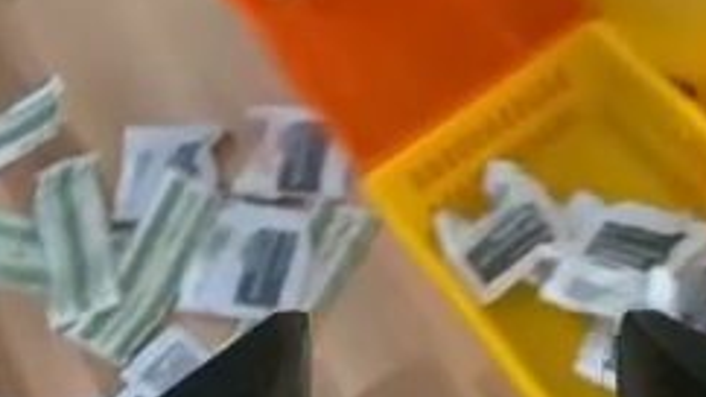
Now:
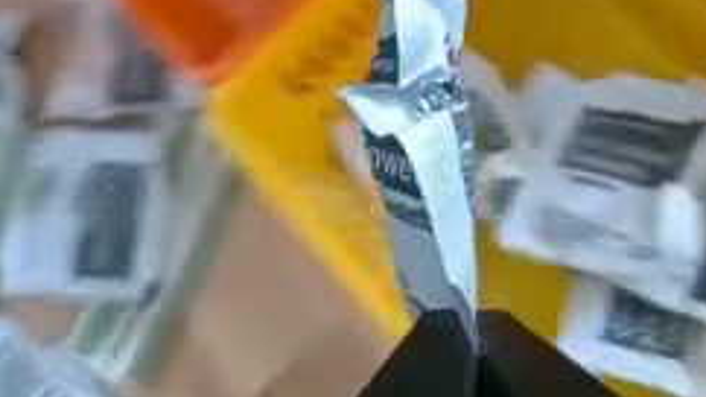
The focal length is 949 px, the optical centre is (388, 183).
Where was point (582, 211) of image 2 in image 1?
[598, 281]
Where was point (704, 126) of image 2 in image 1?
[683, 236]
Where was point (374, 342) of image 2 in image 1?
[445, 368]
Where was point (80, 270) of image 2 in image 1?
[238, 299]
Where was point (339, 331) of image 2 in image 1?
[424, 356]
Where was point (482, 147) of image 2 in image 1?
[536, 237]
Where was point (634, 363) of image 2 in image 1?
hidden
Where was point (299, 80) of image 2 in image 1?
[421, 178]
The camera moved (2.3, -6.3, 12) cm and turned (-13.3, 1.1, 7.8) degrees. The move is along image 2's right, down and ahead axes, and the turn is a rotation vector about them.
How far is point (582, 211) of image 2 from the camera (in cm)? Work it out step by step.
Match in image 1: (598, 281)
Lens distortion: small
Corrected for the turn = (598, 281) rotated by (13.3, -1.1, -7.8) degrees = (577, 32)
Disparity in y = 32 - 211 = -179 px
Pixels from centre = 32 - 183 = -151 px
Depth = (focal length * move down - pixels from centre * move ahead) / disparity = (949 * (-6.3) - (-151) * 12) / (-179) = (-5978.7 - (-1812)) / (-179) = -4166.7 / (-179) = 23.3 cm
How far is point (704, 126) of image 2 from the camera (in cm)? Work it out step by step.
Match in image 1: (683, 236)
Lens distortion: small
Corrected for the turn = (683, 236) rotated by (13.3, -1.1, -7.8) degrees = (658, -25)
Disparity in y = -25 - 126 = -151 px
Pixels from centre = -25 - 183 = -208 px
Depth = (focal length * move down - pixels from centre * move ahead) / disparity = (949 * (-6.3) - (-208) * 12) / (-151) = (-5978.7 - (-2496)) / (-151) = -3482.7 / (-151) = 23.1 cm
